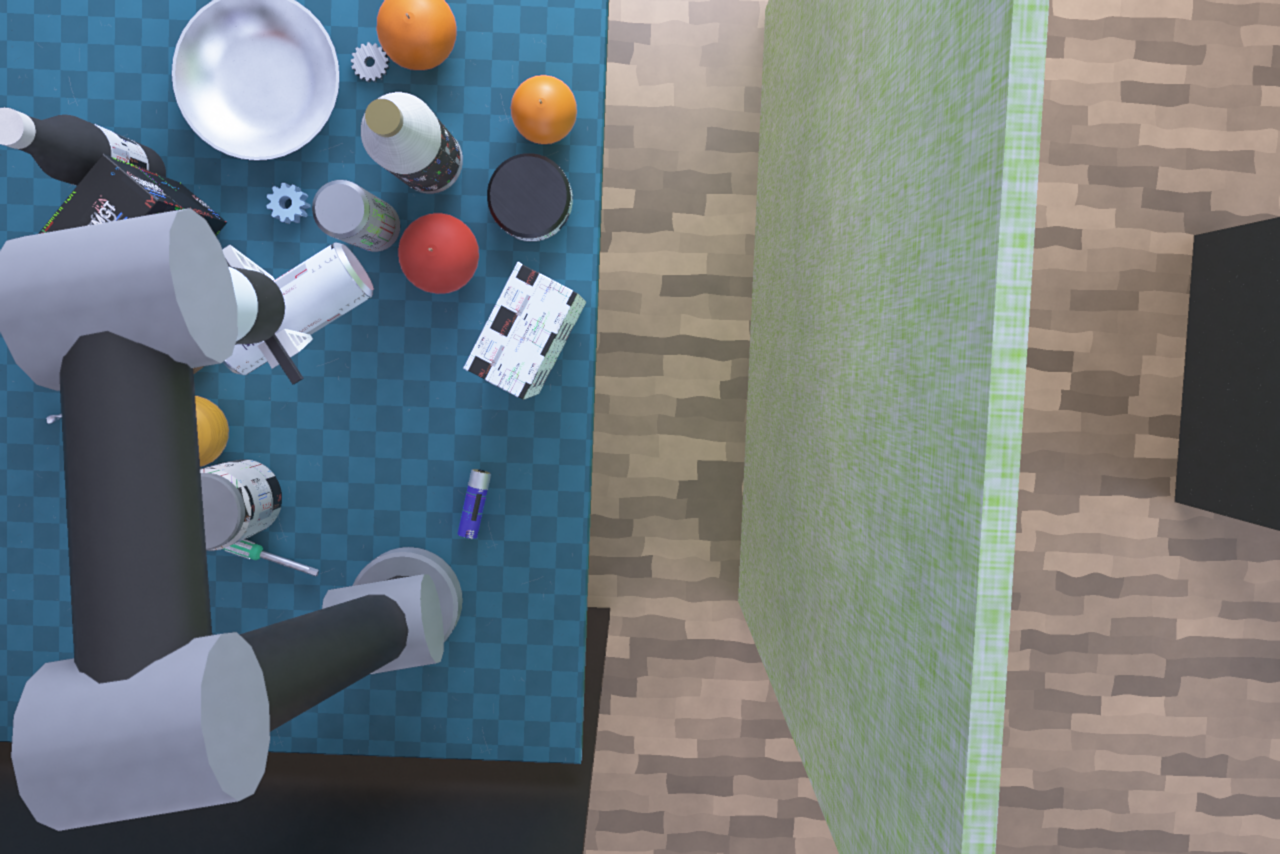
How far apart, point to point, are the bowl at (255,76) and the battery at (474,503) in inches? Number only.
19.4
Tell me how far it is between the point at (403,288) and the gear at (363,58). [inches] Number only.
9.3
Estimate the distance that separates the point at (927,454) and the point at (1143,492). [inches] Number only.
57.0
What depth would a depth sensor at the camera report for the battery at (474,503) in inches? Number only.
43.7
Determine whether the point at (1143,492) or the point at (389,29) is closer to the camera.
point at (389,29)
how much farther is the gear at (363,58) compared to the point at (927,454)
[inches] Number only.
13.9
